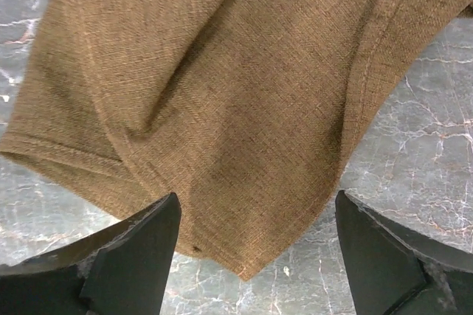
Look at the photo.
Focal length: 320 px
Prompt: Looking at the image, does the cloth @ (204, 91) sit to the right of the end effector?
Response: no

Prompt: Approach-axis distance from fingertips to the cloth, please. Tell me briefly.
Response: Around 5.1 cm forward.

